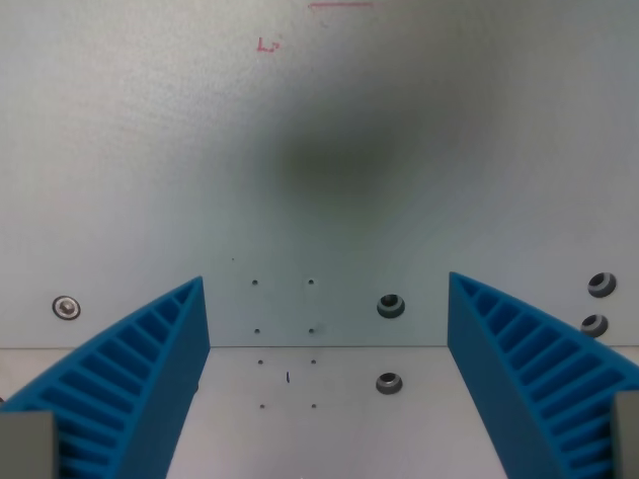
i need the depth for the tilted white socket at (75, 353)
I'd need a view that shows the tilted white socket, and this one doesn't.
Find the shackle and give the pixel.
I can't spot any shackle.
Looking at this photo, what's the depth of the bare grey counter at (146, 149)?
0.357 m
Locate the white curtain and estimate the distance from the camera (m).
I can't tell, because I don't see any white curtain.
